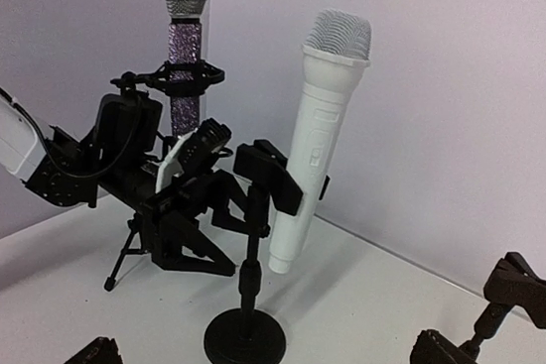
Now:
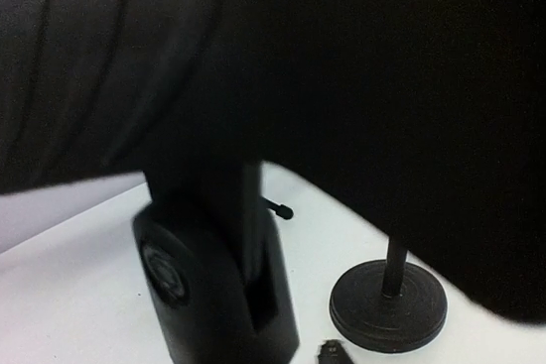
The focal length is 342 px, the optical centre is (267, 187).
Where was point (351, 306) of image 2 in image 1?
[217, 338]
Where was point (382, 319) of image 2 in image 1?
[233, 352]
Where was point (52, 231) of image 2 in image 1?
[27, 232]
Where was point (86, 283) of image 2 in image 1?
[51, 284]
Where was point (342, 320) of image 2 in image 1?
[208, 346]
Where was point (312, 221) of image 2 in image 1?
hidden
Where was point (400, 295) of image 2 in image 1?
[251, 338]
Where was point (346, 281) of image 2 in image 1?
[221, 319]
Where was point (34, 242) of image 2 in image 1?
[13, 240]
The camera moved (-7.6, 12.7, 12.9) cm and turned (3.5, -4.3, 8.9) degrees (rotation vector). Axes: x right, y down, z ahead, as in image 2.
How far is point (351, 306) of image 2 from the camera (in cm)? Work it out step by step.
In image 1: (217, 338)
Lens distortion: too large to triangulate
Estimated depth ≈ 28.3 cm
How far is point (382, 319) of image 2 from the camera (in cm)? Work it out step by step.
In image 1: (233, 352)
Lens distortion: too large to triangulate
Estimated depth ≈ 26.2 cm
